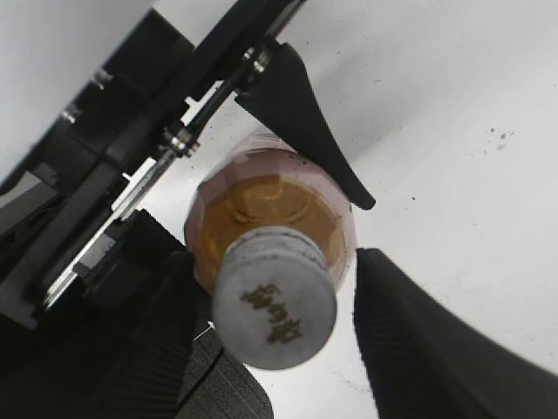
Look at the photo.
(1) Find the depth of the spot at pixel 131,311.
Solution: The camera is 8.6 centimeters from the spot at pixel 131,311.
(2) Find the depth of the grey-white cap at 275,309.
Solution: The camera is 9.9 centimeters from the grey-white cap at 275,309.
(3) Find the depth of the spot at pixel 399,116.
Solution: The camera is 30.8 centimeters from the spot at pixel 399,116.
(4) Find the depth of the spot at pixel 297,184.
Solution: The camera is 14.4 centimeters from the spot at pixel 297,184.
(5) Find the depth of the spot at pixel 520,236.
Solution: The camera is 32.6 centimeters from the spot at pixel 520,236.
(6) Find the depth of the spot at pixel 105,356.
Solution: The camera is 7.1 centimeters from the spot at pixel 105,356.
